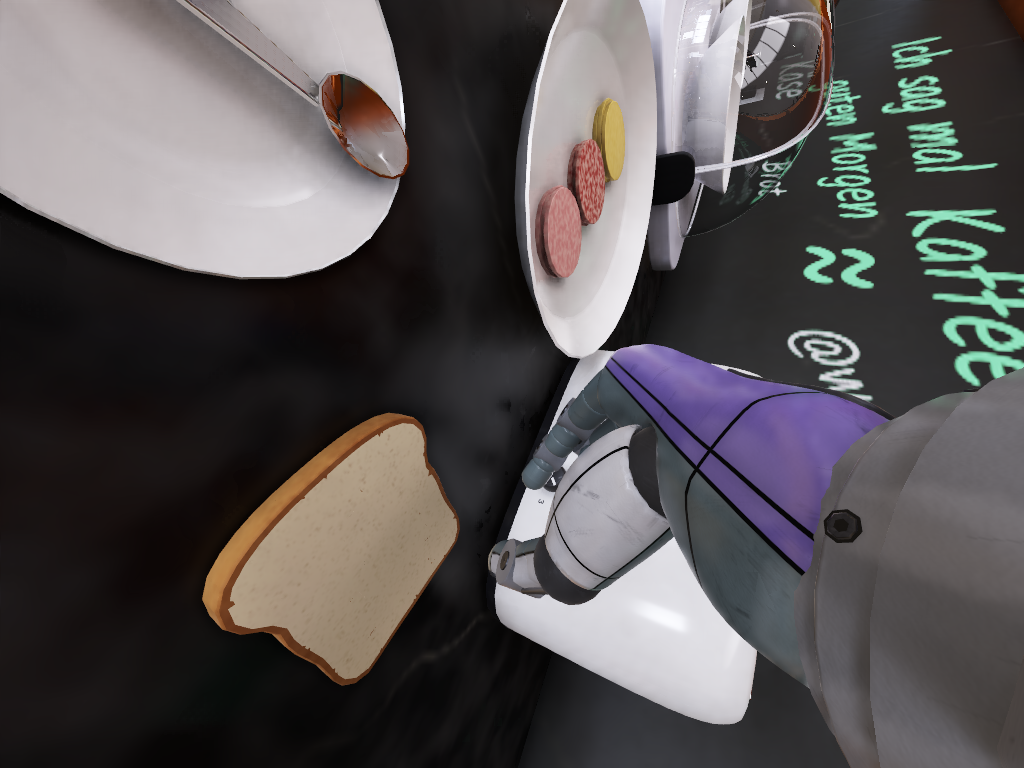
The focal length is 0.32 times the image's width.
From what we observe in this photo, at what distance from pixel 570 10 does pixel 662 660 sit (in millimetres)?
434

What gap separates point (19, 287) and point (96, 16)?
0.071m

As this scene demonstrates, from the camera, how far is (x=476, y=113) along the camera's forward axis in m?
0.224

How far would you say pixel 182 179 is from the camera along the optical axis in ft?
0.349

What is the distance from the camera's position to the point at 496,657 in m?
0.342

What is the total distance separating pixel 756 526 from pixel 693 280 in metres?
0.833

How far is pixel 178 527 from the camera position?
0.408 ft

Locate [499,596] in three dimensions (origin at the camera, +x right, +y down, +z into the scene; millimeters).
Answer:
(-10, 169, 286)

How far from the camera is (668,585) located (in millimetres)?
240

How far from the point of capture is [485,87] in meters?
0.228

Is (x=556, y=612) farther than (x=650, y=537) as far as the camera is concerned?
Yes

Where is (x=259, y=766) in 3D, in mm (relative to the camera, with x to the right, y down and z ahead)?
(-112, 169, 159)

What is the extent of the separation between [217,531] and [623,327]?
0.544m

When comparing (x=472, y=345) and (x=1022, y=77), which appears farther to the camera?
(x=1022, y=77)

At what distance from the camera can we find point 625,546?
87 mm

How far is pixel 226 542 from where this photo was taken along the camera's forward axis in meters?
0.137

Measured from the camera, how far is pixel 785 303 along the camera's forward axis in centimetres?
65.6

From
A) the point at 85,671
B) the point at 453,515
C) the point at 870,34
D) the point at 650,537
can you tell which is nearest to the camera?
the point at 650,537

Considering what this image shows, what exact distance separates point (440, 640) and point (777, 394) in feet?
0.944

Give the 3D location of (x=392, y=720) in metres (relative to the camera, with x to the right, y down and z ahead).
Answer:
(-0.076, 0.214, 0.229)

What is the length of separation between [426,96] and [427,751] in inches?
16.93

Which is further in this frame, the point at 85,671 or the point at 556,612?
the point at 556,612

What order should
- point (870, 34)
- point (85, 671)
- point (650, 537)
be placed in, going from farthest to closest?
1. point (870, 34)
2. point (85, 671)
3. point (650, 537)
